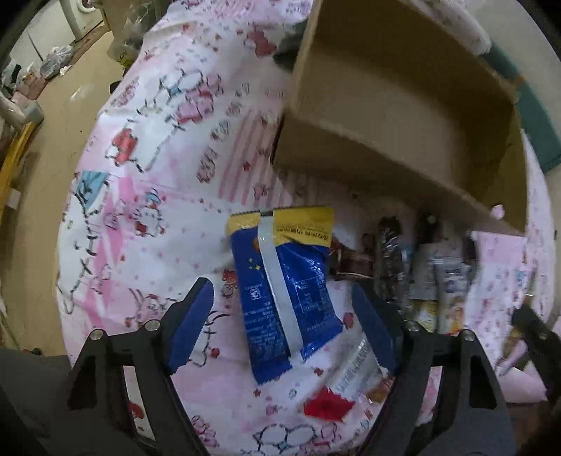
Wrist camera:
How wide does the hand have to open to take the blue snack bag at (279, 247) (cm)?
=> Maybe 5.3 cm.
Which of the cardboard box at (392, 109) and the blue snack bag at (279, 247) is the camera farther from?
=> the cardboard box
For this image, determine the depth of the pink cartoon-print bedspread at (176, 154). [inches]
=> 6.2 in, roughly.
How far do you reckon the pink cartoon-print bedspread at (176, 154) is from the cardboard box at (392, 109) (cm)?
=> About 22.4 cm.
